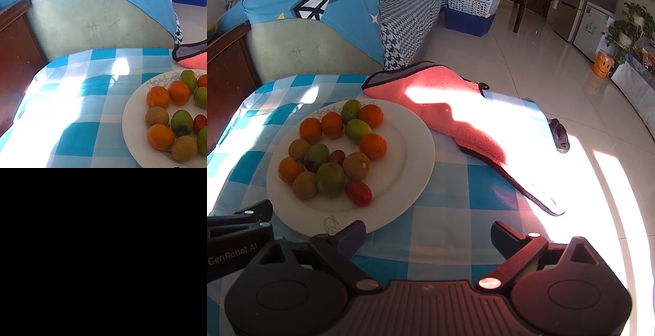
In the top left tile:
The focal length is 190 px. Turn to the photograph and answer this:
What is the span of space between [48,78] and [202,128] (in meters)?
0.33

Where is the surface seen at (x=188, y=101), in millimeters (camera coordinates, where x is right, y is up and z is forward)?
(120, -21, 245)

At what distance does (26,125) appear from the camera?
0.31 metres

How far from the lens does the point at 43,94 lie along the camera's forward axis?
366mm

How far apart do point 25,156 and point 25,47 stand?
0.784 ft

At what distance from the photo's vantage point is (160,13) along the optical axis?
34.2 centimetres

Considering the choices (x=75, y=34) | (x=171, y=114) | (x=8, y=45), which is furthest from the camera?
(x=75, y=34)

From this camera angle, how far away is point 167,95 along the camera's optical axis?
23.4 cm

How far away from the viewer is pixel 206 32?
3.490ft

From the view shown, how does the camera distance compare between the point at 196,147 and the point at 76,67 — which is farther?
the point at 76,67

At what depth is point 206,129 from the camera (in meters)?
0.17

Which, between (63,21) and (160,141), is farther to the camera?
(63,21)

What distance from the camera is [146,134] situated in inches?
8.45

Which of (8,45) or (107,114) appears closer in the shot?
(107,114)

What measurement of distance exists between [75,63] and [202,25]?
3.632ft

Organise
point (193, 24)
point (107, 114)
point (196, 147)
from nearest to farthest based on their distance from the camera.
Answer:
point (196, 147) → point (107, 114) → point (193, 24)

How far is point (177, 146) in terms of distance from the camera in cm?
17.6

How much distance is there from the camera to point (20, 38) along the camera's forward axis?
36.9cm

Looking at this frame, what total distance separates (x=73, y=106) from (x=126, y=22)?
20.2 centimetres

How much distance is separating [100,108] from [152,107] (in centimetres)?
9.1

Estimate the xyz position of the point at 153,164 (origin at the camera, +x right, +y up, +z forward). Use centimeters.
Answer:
(5.3, -8.4, 17.8)

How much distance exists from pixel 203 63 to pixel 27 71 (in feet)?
1.16

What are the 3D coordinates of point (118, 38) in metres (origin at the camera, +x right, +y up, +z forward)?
(0.032, 0.101, 0.400)
